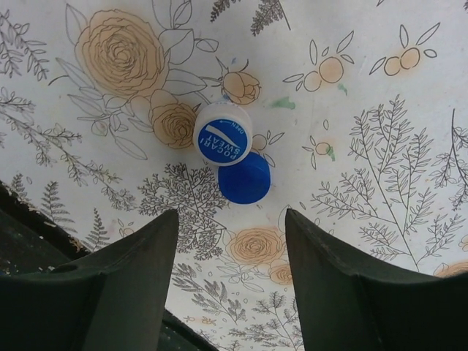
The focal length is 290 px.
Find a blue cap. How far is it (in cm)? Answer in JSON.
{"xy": [244, 180], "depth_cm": 15.8}
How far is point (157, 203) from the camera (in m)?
0.184
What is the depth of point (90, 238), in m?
0.203
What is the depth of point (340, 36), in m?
0.128
